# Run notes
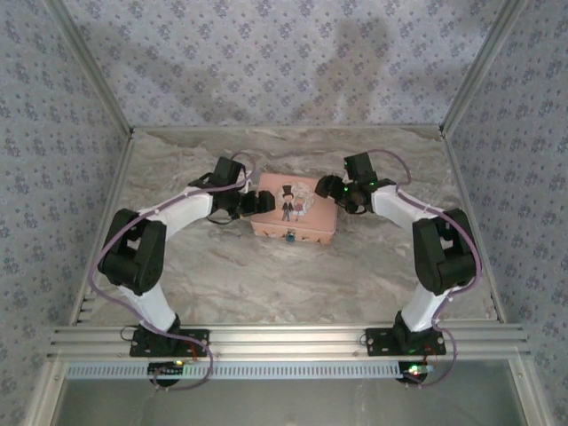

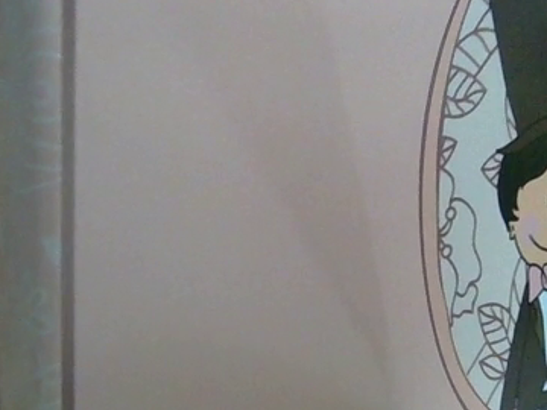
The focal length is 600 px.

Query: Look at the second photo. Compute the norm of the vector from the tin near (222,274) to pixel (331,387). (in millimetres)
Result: 26
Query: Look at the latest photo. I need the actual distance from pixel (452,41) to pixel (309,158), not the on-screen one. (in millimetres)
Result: 36
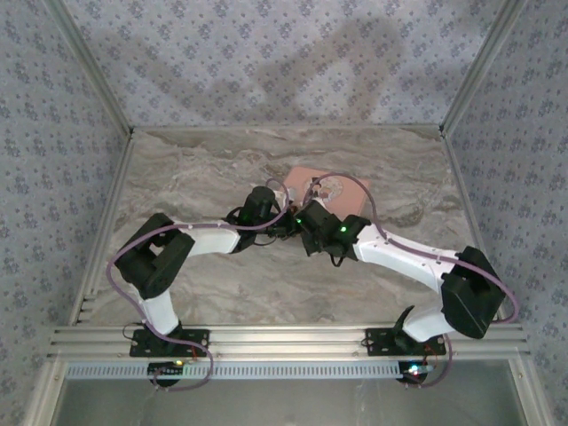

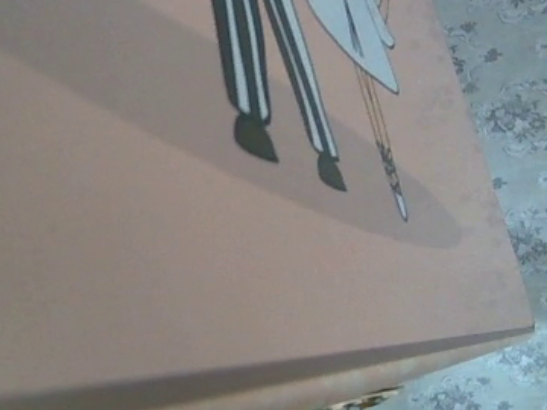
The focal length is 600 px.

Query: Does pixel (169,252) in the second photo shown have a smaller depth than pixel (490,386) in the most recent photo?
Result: Yep.
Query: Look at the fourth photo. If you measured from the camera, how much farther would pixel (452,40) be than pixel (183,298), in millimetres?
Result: 523
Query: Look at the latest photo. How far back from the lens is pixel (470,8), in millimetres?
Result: 569
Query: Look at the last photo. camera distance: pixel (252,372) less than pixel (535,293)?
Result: Yep.
